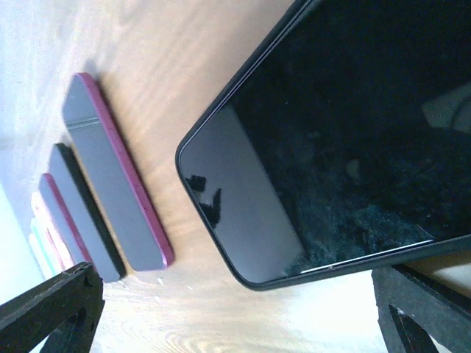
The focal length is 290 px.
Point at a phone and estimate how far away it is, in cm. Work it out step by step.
Pixel: (104, 156)
Edges: (70, 85), (155, 269)
Apparent size = sqrt((155 - 70)^2 + (269 - 85)^2) = 203 px
Real size: about 14.3 cm
Depth = focal length * real size / apparent size = 290 * 14.3 / 203 = 20.4 cm
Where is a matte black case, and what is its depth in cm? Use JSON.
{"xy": [409, 253], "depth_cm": 7.5}
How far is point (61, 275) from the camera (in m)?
0.080
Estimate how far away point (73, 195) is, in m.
0.285
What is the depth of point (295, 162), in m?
0.091
